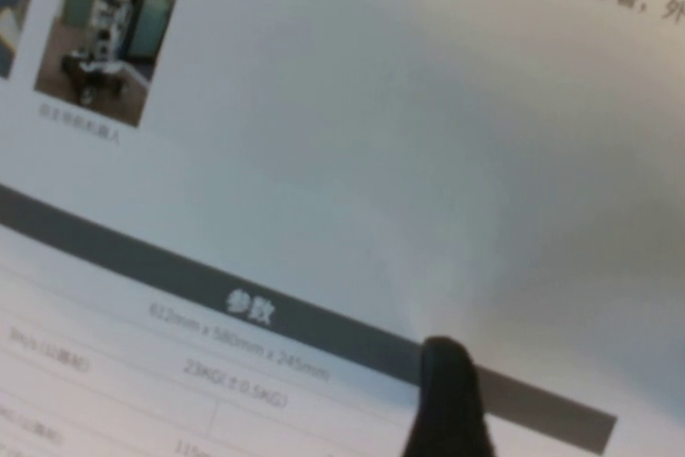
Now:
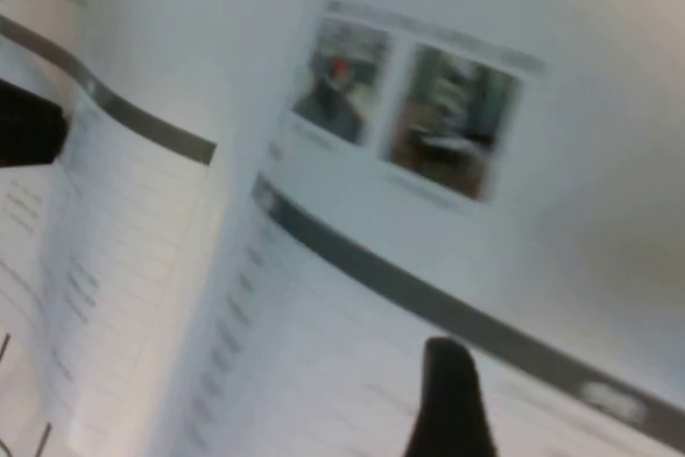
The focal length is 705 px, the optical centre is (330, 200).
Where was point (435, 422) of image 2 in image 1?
on the gripper
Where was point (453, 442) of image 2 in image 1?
on the gripper
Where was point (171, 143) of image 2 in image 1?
out of view
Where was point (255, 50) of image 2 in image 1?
out of view
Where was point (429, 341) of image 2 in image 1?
on the gripper
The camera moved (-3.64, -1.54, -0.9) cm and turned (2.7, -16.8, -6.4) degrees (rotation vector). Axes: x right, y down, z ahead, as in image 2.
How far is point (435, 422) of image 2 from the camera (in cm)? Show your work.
Same point in image 1: it moves with the camera, so can't triangulate
Depth ≈ 8.9 cm
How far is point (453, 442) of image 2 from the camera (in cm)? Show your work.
Same point in image 1: it moves with the camera, so can't triangulate
Depth ≈ 8.5 cm
